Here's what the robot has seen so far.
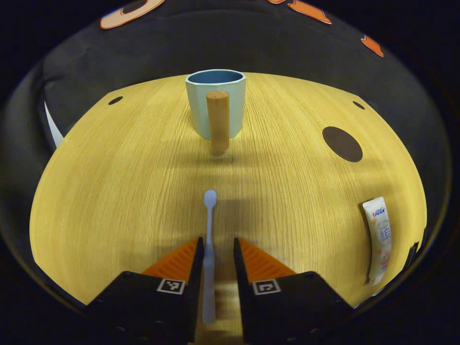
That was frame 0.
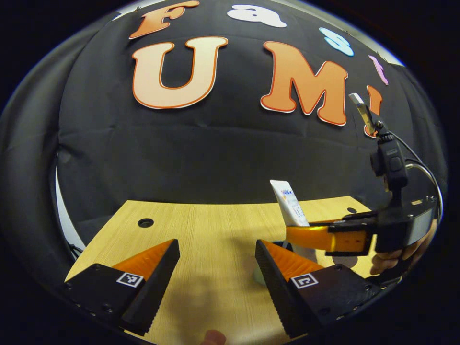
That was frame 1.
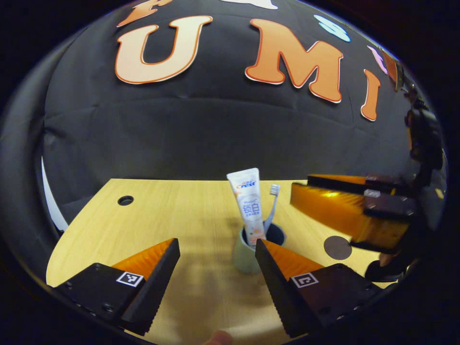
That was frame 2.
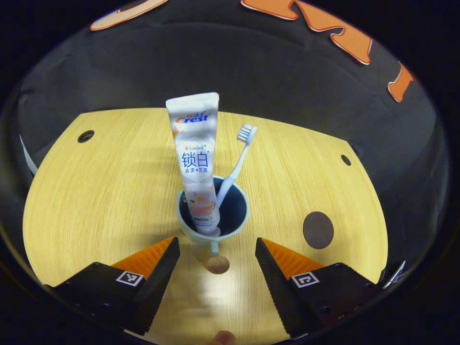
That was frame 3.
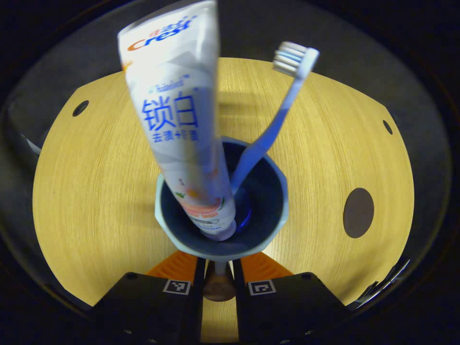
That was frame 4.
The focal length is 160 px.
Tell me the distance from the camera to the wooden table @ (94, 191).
about 15.2 centimeters
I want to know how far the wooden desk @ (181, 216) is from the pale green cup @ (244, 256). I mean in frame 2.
about 20.5 centimeters
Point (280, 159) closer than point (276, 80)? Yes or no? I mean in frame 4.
yes
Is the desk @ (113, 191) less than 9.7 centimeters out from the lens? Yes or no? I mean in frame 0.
no
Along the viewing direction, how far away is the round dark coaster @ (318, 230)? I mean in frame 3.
about 24.4 centimeters
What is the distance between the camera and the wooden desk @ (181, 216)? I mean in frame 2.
about 34.7 centimeters
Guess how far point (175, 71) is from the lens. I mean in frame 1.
about 35.5 centimeters
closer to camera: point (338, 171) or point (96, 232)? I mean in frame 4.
point (96, 232)
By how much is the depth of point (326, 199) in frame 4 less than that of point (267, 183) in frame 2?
36.4 centimeters
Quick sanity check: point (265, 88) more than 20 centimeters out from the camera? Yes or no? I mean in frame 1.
yes
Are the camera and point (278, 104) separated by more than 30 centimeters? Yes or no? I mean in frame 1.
yes
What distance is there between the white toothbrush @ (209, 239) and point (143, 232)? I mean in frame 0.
about 7.7 centimeters
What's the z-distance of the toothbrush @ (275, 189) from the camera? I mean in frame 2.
about 27.5 centimeters
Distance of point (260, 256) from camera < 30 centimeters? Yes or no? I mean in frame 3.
yes
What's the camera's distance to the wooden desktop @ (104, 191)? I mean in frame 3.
about 19.9 centimeters
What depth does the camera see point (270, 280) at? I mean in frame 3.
about 8.7 centimeters
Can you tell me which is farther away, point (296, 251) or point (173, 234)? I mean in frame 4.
point (296, 251)
